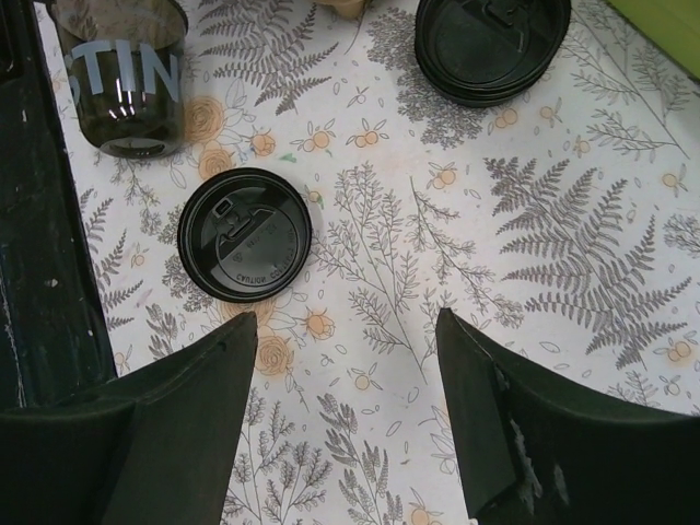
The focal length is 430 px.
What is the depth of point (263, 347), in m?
0.30
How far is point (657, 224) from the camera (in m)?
0.27
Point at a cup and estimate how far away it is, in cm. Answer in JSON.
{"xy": [123, 46], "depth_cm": 26.8}
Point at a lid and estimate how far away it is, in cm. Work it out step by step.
Location: (244, 232)
Edges: (196, 283), (293, 187)
Size in the image = √((293 − 196)² + (283 − 187)²) = 136 px
True size ≈ 9.3 cm
Depth = focal length × true size ÷ size in the image = 430 × 9.3 ÷ 136 = 29.4 cm
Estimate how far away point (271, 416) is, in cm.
28.8
